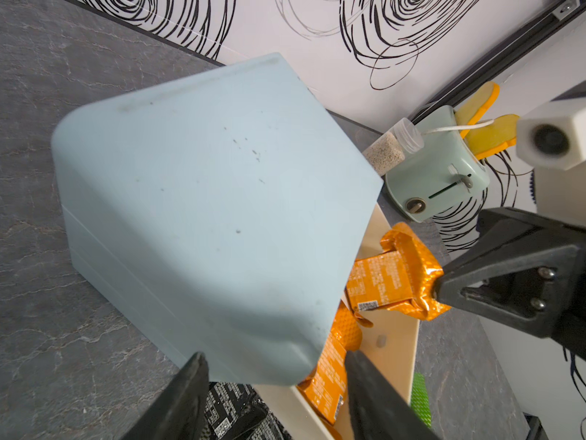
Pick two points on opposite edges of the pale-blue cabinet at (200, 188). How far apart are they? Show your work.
True span ≈ 12.8 cm
Edges: (123, 95), (325, 340)
Span in pixels = √((325 − 123)² + (340 − 95)²) = 318 px
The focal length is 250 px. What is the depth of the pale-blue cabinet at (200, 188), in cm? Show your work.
Depth = focal length × true span ÷ span in pixels = 250 × 12.8 ÷ 318 = 10.1 cm
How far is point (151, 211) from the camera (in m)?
0.09
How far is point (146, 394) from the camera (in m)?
0.20
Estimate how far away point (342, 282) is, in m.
0.13
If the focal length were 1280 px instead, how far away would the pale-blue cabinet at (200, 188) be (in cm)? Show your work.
Depth = focal length × true span ÷ span in pixels = 1280 × 12.8 ÷ 318 = 51.5 cm
